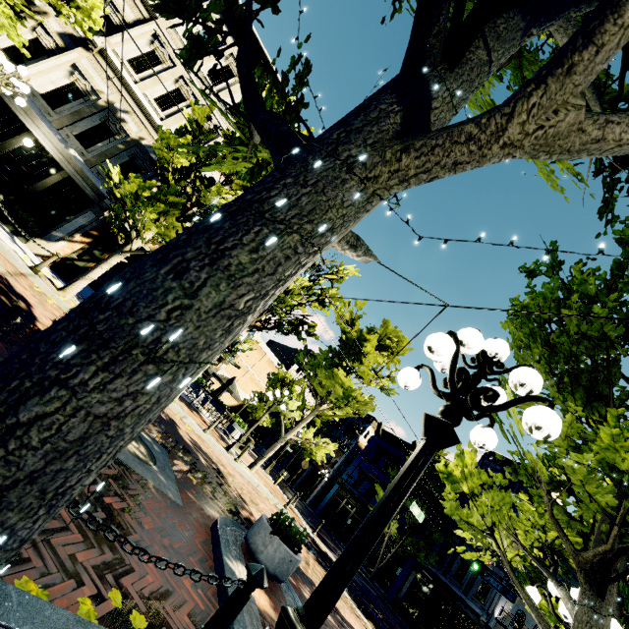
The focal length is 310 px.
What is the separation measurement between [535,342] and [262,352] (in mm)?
35922

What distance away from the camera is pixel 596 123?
2.62 feet

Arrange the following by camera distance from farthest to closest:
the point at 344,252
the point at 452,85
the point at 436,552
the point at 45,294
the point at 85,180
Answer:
the point at 436,552 > the point at 85,180 > the point at 45,294 > the point at 452,85 > the point at 344,252

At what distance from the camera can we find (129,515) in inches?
143

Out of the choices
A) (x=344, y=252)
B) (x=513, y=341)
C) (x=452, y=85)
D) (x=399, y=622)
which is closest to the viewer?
(x=344, y=252)

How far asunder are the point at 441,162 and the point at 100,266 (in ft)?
40.7

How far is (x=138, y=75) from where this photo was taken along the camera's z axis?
13.8 m

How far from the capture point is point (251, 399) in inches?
1192

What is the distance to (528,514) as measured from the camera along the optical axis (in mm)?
5578

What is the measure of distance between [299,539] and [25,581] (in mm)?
4587

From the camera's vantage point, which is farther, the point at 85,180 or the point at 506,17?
the point at 85,180

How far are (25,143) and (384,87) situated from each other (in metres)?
16.4

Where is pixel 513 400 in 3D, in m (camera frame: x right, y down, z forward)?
(1.63, 0.70, 2.58)

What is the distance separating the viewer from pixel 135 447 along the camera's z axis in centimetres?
540

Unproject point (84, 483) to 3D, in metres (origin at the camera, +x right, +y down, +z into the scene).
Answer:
(-0.51, 0.37, 0.69)

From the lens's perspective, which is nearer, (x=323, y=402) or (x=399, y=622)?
(x=323, y=402)

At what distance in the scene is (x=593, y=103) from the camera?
2.48 meters

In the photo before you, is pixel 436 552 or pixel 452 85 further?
pixel 436 552

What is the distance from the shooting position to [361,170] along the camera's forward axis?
0.96m

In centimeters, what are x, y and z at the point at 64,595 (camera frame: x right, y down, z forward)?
(-173, 194, 217)

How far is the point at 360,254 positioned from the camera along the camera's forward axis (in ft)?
3.73

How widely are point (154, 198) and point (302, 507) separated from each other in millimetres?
25426

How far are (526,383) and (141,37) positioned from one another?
63.0 ft
